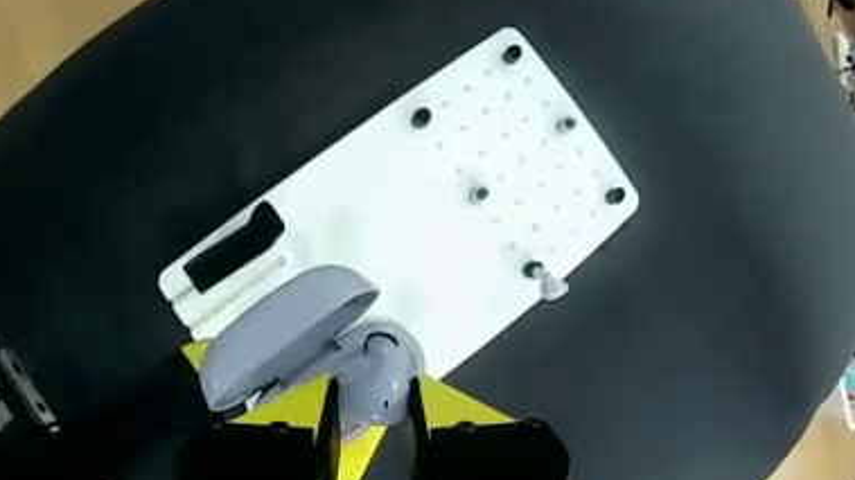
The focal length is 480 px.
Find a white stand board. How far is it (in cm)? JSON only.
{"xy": [386, 206], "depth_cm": 29.6}
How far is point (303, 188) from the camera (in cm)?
29.2
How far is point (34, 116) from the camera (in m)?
0.29
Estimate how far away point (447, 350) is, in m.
0.29
